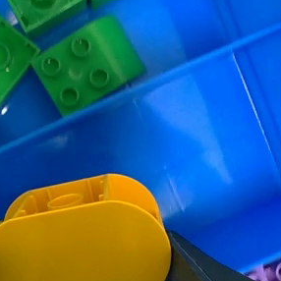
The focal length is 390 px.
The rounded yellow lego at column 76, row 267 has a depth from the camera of 11.4 cm.
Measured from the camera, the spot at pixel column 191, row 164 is 21.1 cm away.
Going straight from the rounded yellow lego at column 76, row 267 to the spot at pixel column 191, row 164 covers 11.0 cm.
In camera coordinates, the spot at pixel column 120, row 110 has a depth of 20.4 cm.
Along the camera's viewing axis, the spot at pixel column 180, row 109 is 20.8 cm out.
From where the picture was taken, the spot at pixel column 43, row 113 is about 19.7 cm away.
